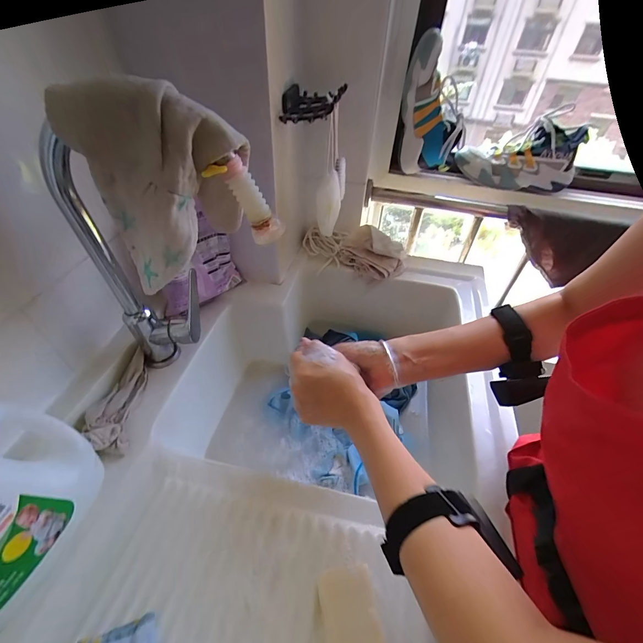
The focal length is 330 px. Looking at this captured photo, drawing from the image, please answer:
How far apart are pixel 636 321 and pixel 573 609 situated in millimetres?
228

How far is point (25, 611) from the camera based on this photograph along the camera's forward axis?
1.023 feet

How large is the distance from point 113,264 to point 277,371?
14.61 inches

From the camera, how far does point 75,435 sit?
0.365 meters

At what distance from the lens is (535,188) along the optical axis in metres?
0.705

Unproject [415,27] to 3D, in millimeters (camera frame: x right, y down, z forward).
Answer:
(168, -526, 584)

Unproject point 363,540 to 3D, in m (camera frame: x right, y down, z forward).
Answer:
(0.046, 0.240, 0.357)

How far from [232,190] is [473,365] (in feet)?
1.131

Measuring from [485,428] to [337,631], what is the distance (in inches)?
11.72

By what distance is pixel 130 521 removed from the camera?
1.232ft

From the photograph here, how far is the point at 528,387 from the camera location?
0.368 metres

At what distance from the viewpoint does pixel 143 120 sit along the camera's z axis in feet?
0.952

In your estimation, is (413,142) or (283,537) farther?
(413,142)

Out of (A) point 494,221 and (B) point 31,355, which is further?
(A) point 494,221

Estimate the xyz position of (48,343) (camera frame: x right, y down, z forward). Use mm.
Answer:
(-350, 28, 418)

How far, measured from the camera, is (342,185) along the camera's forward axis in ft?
1.883

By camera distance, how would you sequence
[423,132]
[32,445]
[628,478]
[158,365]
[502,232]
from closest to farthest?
[628,478] → [32,445] → [158,365] → [423,132] → [502,232]

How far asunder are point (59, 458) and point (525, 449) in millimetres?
531

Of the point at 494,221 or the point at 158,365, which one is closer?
the point at 158,365

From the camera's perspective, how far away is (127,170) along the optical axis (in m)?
0.321

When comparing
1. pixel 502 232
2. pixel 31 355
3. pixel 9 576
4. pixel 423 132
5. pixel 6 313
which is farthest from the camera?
pixel 502 232

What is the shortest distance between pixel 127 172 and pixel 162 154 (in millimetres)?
51

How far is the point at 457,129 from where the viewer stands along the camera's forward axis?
65.4 cm
